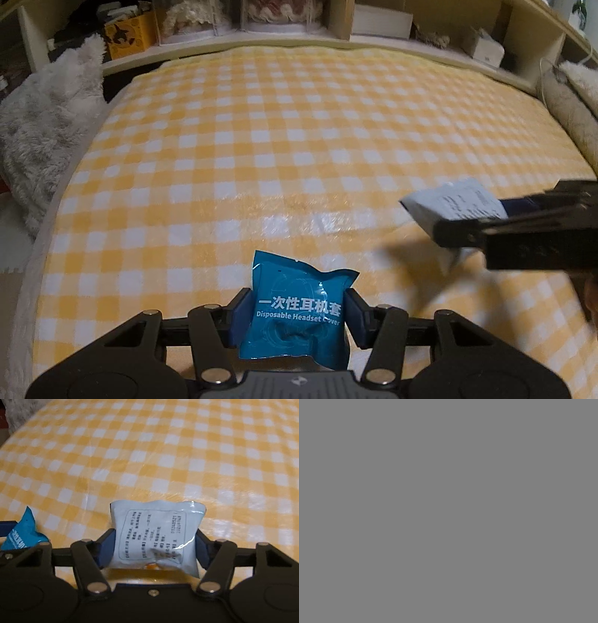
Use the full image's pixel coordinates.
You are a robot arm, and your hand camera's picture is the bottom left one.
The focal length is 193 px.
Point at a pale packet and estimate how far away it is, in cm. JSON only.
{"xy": [156, 538], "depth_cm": 12.2}
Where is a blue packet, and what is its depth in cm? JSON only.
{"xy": [22, 532], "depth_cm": 16.1}
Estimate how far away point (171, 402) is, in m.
0.329
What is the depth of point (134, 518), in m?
0.135
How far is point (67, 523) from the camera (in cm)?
20.9
